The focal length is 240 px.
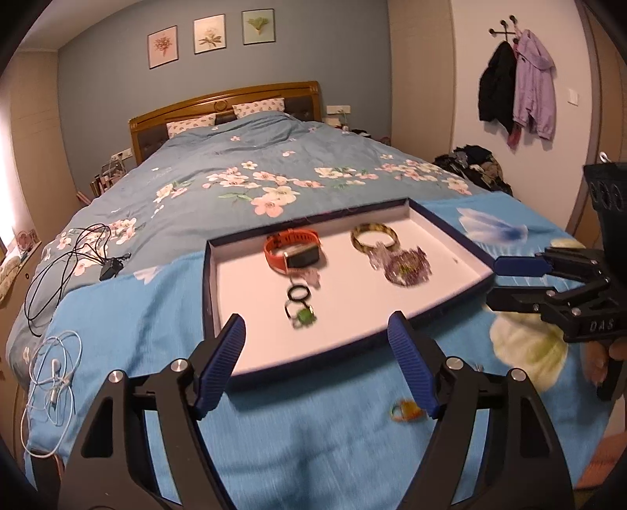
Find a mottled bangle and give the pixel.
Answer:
(374, 235)

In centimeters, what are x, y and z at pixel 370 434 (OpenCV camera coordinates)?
(3.7, 12.4, 12.8)

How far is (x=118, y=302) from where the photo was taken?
22.4 centimetres

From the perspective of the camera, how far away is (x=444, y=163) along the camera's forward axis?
1511mm

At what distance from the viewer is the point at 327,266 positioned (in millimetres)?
274

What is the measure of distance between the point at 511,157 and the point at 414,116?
1.132m

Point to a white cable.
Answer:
(53,373)

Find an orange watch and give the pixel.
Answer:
[292, 249]

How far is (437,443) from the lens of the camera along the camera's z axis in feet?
0.132

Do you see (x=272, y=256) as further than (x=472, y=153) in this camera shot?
No

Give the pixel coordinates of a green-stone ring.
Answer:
(302,316)

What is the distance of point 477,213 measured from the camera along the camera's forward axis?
37.1 cm

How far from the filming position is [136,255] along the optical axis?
43.0 cm

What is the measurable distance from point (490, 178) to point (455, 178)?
0.853 m

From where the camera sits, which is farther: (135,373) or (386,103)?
(386,103)

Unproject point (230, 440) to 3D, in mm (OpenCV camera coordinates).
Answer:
(-60, 132, 123)

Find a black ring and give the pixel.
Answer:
[300, 292]

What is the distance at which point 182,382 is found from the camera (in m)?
0.063

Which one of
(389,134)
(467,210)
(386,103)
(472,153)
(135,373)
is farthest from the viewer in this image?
(389,134)

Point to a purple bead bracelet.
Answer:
[408, 267]

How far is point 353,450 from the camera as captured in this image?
119 millimetres

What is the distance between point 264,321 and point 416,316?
134mm

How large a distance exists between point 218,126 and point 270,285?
6.125 ft
